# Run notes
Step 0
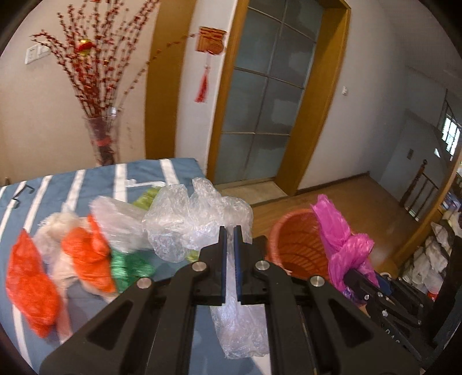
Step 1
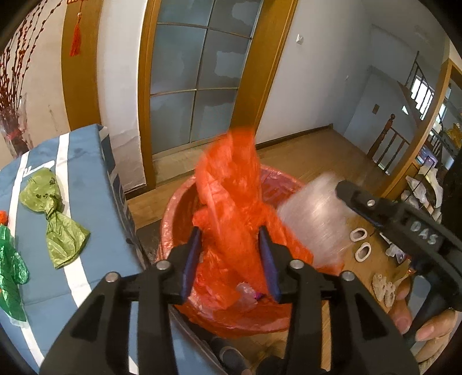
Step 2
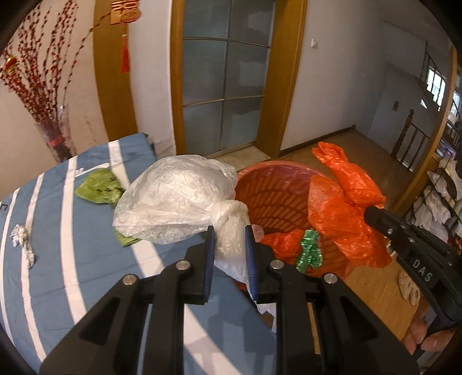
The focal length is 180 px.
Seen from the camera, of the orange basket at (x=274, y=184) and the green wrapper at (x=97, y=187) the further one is the orange basket.
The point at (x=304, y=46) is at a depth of 99.5 centimeters.
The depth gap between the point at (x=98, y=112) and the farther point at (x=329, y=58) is 64.7 centimeters.
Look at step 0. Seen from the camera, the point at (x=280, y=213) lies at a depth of 153.4 centimeters.
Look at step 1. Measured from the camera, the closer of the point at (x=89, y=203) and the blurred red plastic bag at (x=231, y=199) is the blurred red plastic bag at (x=231, y=199).
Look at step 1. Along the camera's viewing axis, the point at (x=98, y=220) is 17.6 centimeters out.
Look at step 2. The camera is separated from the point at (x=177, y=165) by 14.9 centimeters.
